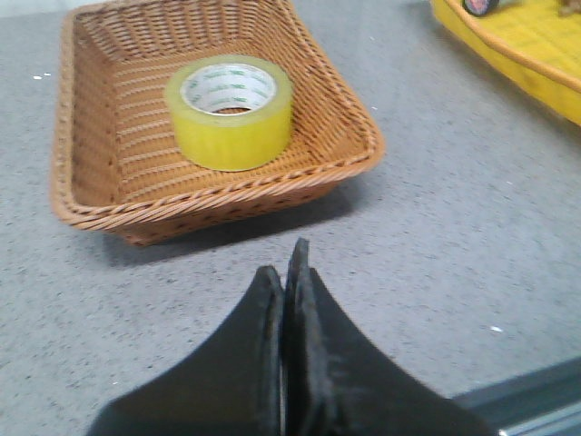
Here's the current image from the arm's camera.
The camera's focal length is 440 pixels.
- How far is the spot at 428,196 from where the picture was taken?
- About 39.0 cm.
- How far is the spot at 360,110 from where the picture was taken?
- About 36.5 cm.
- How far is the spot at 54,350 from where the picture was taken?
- About 29.8 cm.
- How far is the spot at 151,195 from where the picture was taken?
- About 37.7 cm.
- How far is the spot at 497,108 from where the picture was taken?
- About 47.2 cm.
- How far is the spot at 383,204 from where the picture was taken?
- About 38.4 cm.
